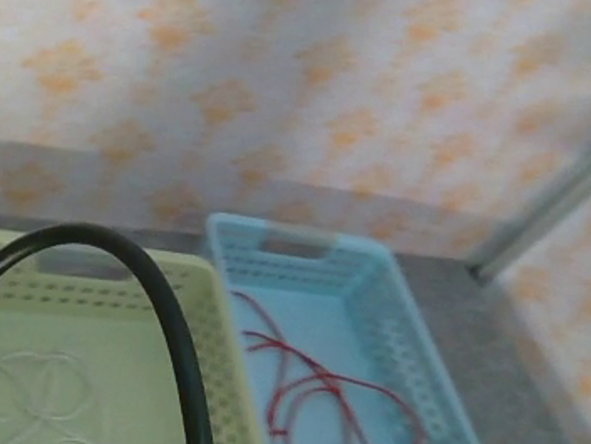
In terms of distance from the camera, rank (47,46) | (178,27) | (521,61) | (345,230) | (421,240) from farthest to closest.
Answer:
(421,240) > (345,230) > (521,61) > (178,27) > (47,46)

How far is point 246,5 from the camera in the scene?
508 mm

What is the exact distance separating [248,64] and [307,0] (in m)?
0.07

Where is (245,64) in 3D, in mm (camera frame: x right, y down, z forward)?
(-42, -130, 551)

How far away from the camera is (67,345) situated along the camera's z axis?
0.51 metres

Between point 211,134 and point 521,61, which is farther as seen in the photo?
point 521,61

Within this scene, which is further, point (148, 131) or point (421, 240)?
point (421, 240)

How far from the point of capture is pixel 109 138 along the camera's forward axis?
55.5 centimetres

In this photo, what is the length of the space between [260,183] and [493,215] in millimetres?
357

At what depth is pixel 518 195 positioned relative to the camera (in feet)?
2.82

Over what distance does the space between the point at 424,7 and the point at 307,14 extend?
106mm

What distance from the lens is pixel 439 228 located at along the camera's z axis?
858 millimetres

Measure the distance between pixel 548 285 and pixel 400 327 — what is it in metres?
0.33

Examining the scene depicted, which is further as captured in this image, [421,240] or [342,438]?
[421,240]

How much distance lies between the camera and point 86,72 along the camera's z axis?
1.638 feet

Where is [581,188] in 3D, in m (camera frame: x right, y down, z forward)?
(0.339, -0.039, 0.837)

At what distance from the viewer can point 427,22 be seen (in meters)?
0.59

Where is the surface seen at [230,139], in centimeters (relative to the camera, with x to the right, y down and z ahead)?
(-6.1, -7.5, 60.9)

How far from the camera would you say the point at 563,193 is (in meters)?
0.86

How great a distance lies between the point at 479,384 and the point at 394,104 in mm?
331

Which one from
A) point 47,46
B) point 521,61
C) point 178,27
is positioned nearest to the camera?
point 47,46

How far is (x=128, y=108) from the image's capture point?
0.54m

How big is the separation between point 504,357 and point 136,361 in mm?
479
